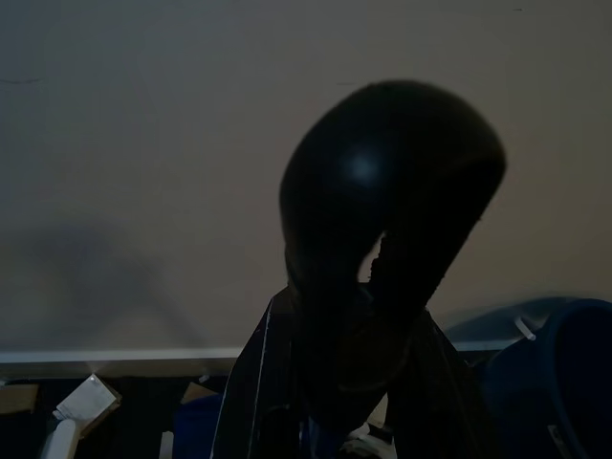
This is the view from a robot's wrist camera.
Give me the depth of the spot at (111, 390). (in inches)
The range from the camera to the spot at (111, 390) is 24.7in.
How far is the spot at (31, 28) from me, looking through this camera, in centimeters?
In camera coordinates, the spot at (31, 28) has a depth of 20.1cm.
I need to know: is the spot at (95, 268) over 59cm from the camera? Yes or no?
no
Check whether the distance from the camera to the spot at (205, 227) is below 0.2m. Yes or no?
no
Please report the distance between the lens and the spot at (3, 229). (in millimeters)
The camera is separated from the spot at (3, 229) by 334mm.
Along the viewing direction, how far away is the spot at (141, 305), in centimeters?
The distance from the camera to the spot at (141, 305) is 47.1cm.
